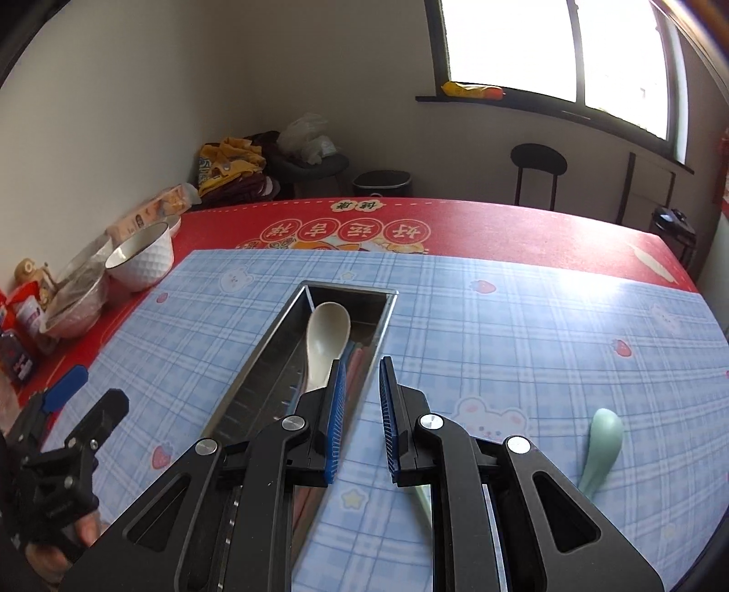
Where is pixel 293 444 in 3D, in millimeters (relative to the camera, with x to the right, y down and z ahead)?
(-19, 41, 72)

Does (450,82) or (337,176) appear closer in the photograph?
(450,82)

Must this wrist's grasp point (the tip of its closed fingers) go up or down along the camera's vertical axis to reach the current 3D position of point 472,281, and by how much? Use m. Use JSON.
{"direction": "up", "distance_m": 0.060}

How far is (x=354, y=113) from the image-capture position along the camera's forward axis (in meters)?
1.003

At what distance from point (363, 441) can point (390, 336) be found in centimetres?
10.4

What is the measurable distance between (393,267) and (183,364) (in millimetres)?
273

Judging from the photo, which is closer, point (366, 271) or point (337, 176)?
point (366, 271)

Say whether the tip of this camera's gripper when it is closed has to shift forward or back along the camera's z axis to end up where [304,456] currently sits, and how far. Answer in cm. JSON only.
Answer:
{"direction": "back", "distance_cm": 6.1}

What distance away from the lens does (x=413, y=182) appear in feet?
3.736

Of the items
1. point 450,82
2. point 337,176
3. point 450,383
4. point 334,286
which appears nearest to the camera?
point 450,383

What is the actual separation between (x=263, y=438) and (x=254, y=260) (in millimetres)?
373

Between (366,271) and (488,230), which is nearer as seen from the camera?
(366,271)

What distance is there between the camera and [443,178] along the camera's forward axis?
1093 mm

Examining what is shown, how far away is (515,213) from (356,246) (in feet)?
0.975

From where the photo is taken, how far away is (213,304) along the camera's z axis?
33.4cm

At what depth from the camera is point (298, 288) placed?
266 millimetres

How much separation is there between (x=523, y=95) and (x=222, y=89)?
129.4cm

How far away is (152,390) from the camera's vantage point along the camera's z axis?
234 millimetres

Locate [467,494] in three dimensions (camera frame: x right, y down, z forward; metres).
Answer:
(0.024, 0.043, 0.048)

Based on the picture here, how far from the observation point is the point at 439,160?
3.434 feet

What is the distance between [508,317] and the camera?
0.258 meters

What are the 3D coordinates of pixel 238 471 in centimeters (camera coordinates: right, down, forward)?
(-3.4, 4.7, 6.2)

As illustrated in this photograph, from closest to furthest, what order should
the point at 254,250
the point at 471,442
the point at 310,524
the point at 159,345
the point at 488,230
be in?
the point at 471,442
the point at 310,524
the point at 159,345
the point at 488,230
the point at 254,250

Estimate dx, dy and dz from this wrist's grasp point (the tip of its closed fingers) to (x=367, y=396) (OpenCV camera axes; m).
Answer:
(0.005, 0.039, 0.086)

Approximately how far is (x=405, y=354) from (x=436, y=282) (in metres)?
0.108

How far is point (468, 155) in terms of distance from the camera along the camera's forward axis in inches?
39.32

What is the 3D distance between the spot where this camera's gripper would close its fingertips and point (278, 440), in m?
0.064
